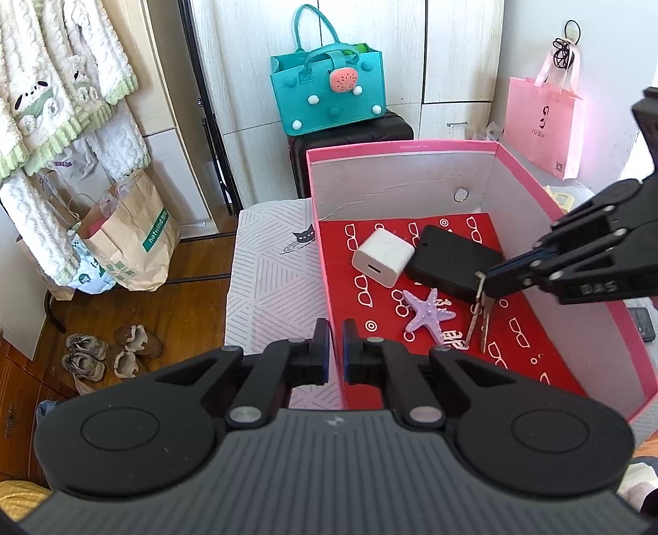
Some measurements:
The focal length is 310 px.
From where the picture was taken, the pink bag at <543, 123> is about 732 millimeters away.
Looking through the camera, the open pink box at <403, 146> is about 279 millimeters away.
Taking depth into account, the flat black case at <452, 261> and the keys at <486, 325> are 69 millimeters apart.
The teal bag at <329, 90> appears at a camera distance of 706 millimeters.
